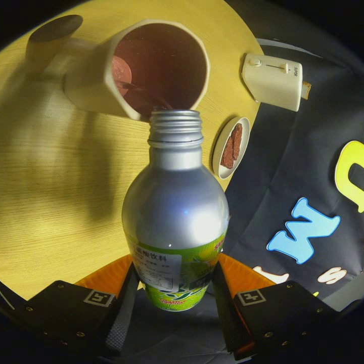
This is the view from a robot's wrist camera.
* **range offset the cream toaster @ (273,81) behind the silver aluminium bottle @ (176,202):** 20 centimetres
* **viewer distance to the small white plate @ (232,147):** 46 centimetres
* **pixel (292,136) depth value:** 56 centimetres
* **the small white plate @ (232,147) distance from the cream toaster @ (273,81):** 26 centimetres
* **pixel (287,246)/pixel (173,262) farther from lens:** pixel (287,246)
